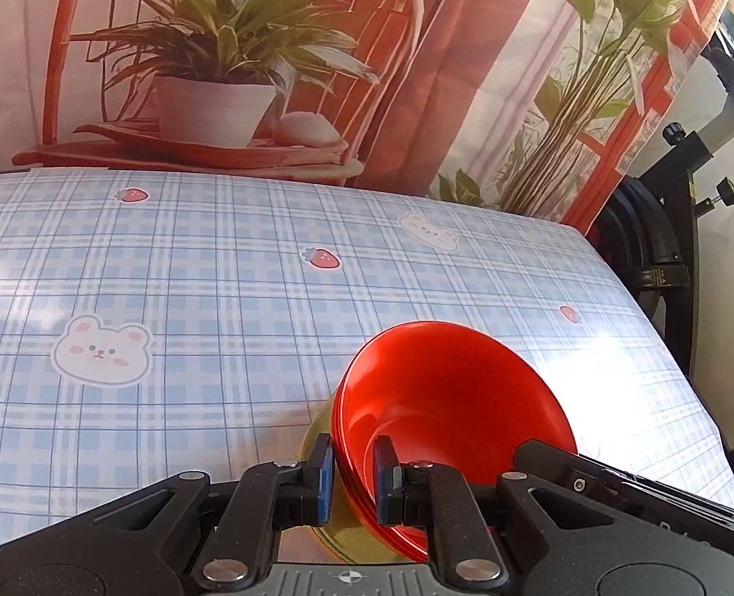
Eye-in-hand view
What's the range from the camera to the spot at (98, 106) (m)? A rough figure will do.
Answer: about 0.37 metres
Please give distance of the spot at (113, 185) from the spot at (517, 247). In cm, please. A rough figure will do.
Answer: about 43 centimetres
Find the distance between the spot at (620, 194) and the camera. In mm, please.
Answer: about 773 millimetres
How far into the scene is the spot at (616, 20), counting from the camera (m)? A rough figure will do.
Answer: about 0.43 metres
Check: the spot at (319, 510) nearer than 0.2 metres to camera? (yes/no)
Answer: yes
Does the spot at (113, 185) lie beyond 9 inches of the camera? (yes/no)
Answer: yes
